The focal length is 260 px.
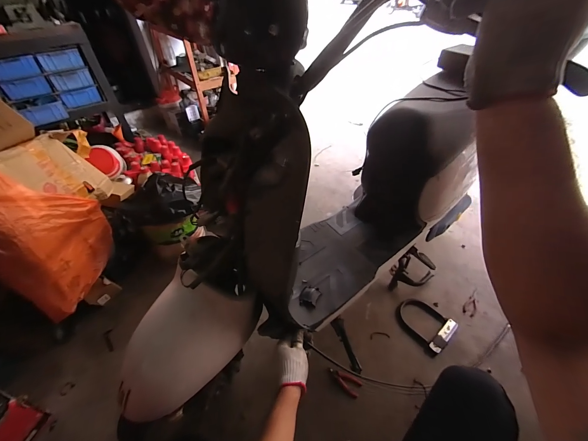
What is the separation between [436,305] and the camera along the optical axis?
1.15 metres

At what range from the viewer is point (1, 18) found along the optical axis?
1.25 m

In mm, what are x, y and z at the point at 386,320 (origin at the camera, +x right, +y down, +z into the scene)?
(397, 428, 1088)

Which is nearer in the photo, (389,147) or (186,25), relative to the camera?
(186,25)

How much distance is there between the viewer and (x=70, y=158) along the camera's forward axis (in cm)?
95.0

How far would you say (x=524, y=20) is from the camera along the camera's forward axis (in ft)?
0.53

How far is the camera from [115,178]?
4.695 feet

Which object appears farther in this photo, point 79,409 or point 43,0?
point 43,0

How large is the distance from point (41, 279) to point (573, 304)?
1.21 m

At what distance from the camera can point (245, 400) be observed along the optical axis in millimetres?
879

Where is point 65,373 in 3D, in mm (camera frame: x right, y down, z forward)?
(-832, 556, 928)

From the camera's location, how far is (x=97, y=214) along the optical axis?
1.07m

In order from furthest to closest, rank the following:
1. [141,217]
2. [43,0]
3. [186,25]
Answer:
[43,0] → [141,217] → [186,25]

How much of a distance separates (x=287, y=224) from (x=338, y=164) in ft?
5.80

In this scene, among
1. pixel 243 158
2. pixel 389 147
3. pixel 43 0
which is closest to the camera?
pixel 243 158

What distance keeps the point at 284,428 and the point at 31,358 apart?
104.7cm

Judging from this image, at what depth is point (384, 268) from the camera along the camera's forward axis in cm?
119.8

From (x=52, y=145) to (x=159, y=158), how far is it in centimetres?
80.5

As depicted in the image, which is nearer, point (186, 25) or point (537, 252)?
point (537, 252)

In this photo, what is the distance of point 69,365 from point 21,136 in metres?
0.82

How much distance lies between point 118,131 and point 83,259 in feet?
3.99

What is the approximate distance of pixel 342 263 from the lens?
0.85 m

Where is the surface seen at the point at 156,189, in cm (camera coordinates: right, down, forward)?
(-58.0, -13.1, 107.5)
